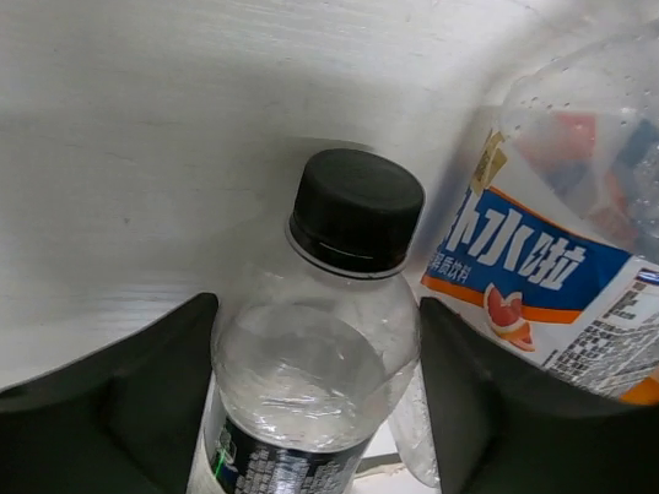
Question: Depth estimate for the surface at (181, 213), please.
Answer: About 129 mm from the camera.

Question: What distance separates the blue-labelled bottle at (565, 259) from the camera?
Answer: About 102 mm from the camera.

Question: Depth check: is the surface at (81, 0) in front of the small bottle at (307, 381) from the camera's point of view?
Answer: Yes.

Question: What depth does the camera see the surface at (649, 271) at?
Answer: Roughly 93 mm from the viewpoint.

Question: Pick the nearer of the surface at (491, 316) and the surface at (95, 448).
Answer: Closer: the surface at (95, 448)

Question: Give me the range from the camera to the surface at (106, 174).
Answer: Depth: 114 mm.

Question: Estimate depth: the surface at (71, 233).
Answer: Depth: 124 mm.

